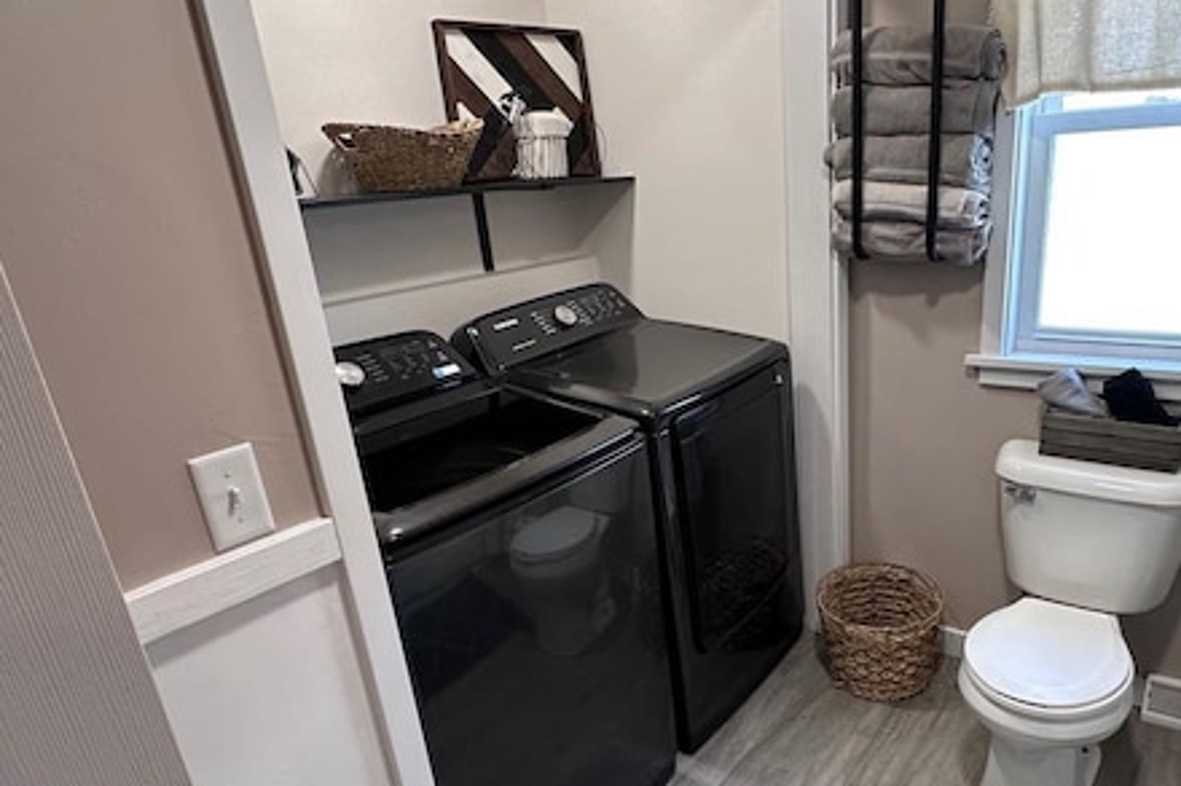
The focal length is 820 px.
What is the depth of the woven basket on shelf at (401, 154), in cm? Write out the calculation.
Edge pixels: (321, 130), (480, 130)
Physical size ~ 36.1 cm
Size in the image = 480 - 321 = 159 px
Depth = focal length * physical size / size in the image = 820 * 36.1 / 159 = 186.2 cm
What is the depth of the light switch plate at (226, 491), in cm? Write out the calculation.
Edge pixels: (217, 449), (248, 543)
Physical size ~ 12.0 cm
Size in the image = sqrt((248 - 217)**2 + (543 - 449)**2) = 99 px
Depth = focal length * physical size / size in the image = 820 * 12.0 / 99 = 99.4 cm
